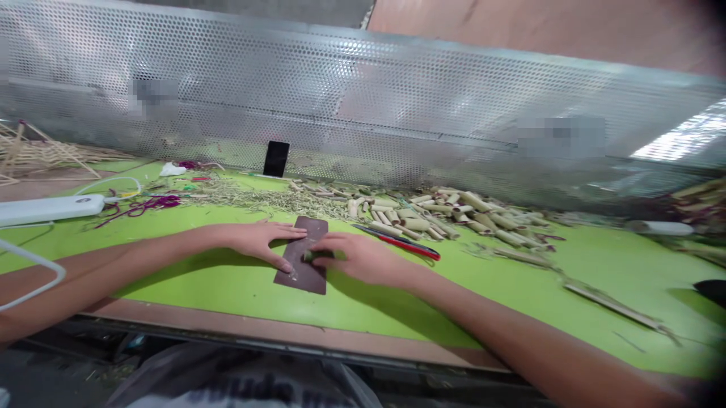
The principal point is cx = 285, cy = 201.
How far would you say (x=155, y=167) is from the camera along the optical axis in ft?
2.036

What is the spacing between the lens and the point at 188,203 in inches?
17.05

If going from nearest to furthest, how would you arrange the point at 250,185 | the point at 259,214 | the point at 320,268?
the point at 320,268
the point at 259,214
the point at 250,185

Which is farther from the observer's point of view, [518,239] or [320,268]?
[518,239]

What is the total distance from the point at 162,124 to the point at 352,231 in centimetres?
99.1

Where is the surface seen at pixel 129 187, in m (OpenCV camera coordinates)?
(-0.416, -0.049, 0.482)

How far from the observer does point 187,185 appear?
1.689 ft

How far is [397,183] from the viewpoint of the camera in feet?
2.471

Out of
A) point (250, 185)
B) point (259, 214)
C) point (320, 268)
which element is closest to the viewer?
point (320, 268)

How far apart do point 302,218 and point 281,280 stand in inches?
7.92

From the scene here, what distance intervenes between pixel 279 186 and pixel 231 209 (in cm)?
22.3

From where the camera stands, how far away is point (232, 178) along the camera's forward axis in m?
0.626

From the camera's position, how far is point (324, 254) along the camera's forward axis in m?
0.310

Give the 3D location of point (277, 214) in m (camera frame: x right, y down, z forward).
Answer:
(-0.018, 0.042, 0.440)

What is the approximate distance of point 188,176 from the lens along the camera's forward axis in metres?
0.588

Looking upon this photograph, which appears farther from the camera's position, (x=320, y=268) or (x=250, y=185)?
(x=250, y=185)

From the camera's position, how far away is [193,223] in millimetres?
361

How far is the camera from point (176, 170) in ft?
1.844

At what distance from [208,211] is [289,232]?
0.662 feet

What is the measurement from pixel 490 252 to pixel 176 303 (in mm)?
623

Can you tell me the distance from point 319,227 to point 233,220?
0.195m

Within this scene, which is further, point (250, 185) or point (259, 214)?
point (250, 185)

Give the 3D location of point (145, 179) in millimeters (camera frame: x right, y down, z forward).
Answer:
(-392, -81, 507)
